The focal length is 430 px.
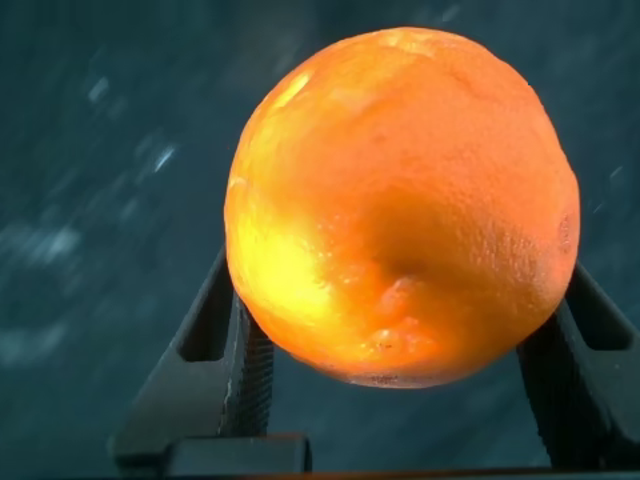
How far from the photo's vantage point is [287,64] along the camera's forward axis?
0.19 meters

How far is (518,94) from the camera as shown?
73 millimetres

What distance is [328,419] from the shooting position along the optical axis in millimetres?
252

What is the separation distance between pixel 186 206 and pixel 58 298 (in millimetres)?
68

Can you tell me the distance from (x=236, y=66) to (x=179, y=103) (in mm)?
29

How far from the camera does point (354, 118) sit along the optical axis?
6.4 centimetres

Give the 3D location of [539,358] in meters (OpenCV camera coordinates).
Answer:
(0.047, 0.025, 0.089)

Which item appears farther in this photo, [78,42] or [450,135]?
[78,42]

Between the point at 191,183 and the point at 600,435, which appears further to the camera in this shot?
the point at 191,183

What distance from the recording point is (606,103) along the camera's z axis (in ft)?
0.77

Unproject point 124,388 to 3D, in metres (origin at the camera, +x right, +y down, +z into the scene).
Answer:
(-0.094, 0.072, 0.215)

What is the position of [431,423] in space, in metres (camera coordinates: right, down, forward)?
(0.072, 0.118, 0.274)

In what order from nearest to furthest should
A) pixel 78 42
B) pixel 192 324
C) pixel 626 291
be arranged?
pixel 192 324
pixel 78 42
pixel 626 291

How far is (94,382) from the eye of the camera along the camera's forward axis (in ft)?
0.69

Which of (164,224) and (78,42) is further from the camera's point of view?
(164,224)

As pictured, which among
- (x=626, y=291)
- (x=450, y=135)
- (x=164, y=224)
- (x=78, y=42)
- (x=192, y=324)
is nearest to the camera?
(x=450, y=135)

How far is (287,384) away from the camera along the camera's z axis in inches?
9.36

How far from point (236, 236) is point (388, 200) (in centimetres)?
2.9

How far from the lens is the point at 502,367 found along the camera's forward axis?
0.903 ft

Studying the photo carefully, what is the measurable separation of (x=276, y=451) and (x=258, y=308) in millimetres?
23

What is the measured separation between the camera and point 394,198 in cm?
6.1

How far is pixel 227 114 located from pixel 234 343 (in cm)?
13.0

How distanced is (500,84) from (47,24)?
171 millimetres
